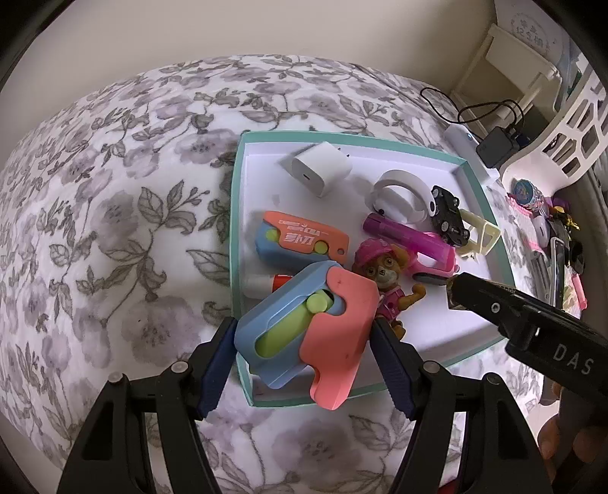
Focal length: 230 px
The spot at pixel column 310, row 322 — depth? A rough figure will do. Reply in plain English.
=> It's about 11 cm away.
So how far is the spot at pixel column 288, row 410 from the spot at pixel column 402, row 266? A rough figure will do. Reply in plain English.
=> I get 14 cm.
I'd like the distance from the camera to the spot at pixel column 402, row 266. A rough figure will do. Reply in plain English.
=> Close to 17 cm.
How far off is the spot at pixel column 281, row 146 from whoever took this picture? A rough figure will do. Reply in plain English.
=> Roughly 22 cm.
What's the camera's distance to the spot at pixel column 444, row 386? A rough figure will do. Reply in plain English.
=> The spot at pixel column 444, row 386 sits about 6 cm away.
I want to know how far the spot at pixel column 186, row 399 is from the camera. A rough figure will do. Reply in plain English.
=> That's 6 cm.
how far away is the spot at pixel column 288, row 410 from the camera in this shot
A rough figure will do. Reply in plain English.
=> Close to 15 cm.
